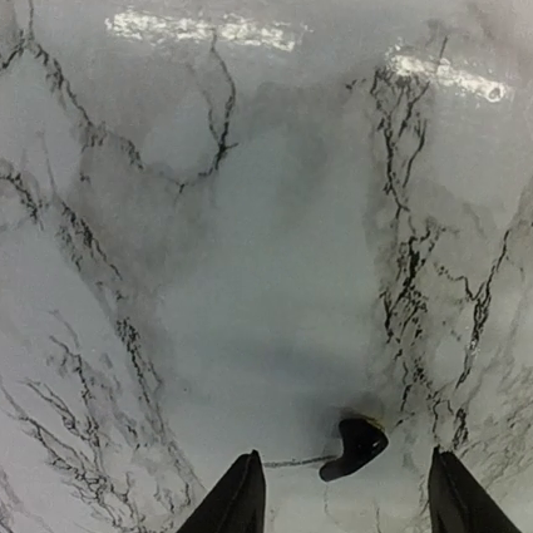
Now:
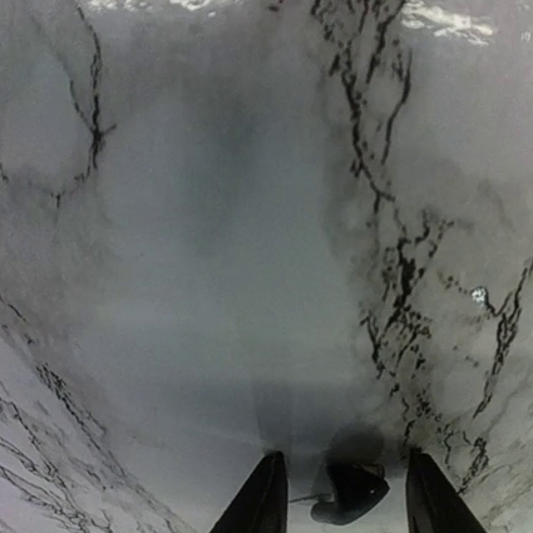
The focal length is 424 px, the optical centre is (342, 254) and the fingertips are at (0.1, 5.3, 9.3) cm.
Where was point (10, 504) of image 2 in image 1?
[30, 470]
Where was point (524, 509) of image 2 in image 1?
[499, 497]
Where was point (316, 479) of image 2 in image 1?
[330, 435]
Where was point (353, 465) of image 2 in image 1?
[361, 420]
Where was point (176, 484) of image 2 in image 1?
[207, 441]
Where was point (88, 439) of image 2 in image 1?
[141, 392]
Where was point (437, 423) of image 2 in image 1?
[428, 389]
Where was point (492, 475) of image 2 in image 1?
[470, 451]
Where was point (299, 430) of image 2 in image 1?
[322, 385]
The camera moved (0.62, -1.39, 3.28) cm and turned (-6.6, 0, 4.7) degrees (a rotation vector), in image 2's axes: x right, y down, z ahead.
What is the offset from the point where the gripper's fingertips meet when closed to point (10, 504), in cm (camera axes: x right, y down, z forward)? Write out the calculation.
In image 1: (30, 470)
Lens distortion: too large to triangulate
Estimated depth ≈ 12.5 cm
Right of the camera ≈ -14.8 cm
Down from the camera ≈ 11.1 cm
Offset = (right, down, depth) - fingertips = (-14.8, 11.1, 12.5) - (0.1, 5.3, 9.3) = (-14.9, 5.8, 3.2) cm
If I closed now, would that point be between the fingertips? no
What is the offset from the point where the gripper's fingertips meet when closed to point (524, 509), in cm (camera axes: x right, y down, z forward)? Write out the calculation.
In image 1: (499, 497)
Lens distortion: too large to triangulate
Estimated depth ≈ 11.9 cm
Right of the camera ≈ 6.3 cm
Down from the camera ≈ 8.8 cm
Offset = (right, down, depth) - fingertips = (6.3, 8.8, 11.9) - (0.1, 5.3, 9.3) = (6.2, 3.5, 2.6) cm
If I closed now, would that point be between the fingertips? no
